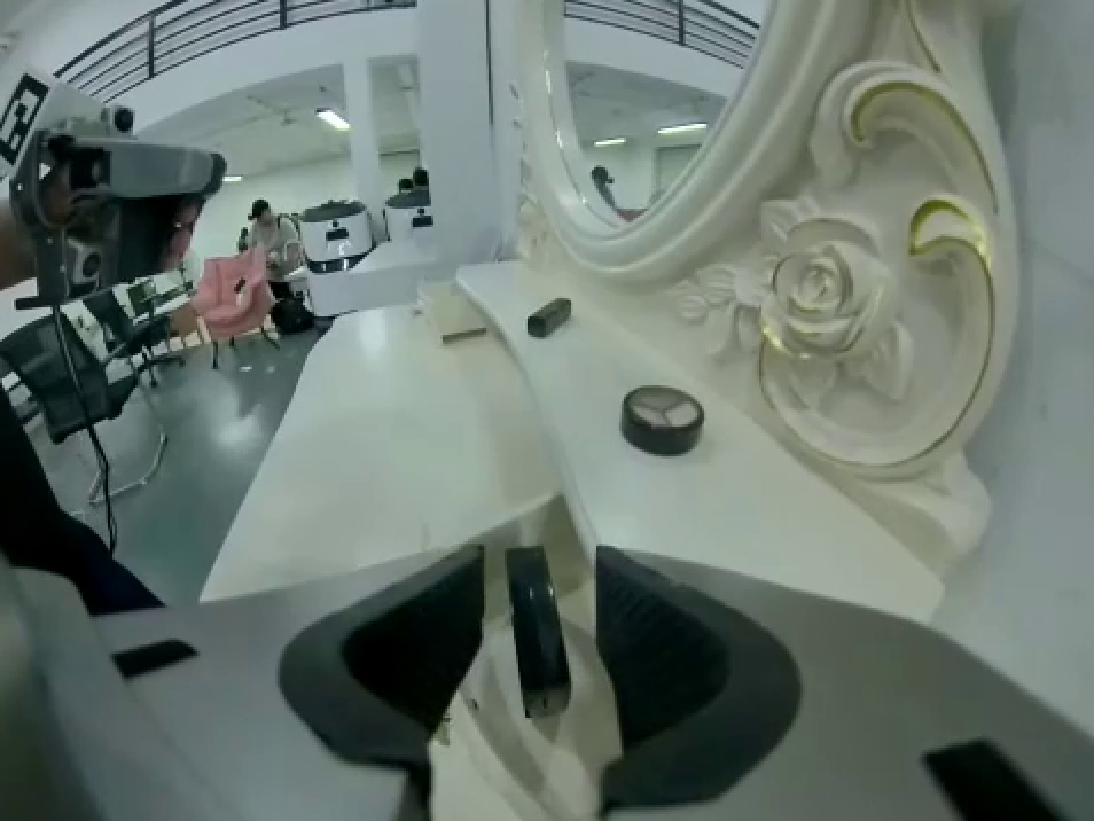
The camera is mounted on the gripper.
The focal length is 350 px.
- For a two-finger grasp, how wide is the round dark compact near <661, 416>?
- 4.7cm
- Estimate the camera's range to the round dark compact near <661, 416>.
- 19.4cm
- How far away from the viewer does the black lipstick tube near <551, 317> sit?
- 34.1cm
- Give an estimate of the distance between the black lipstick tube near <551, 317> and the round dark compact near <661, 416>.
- 17.9cm
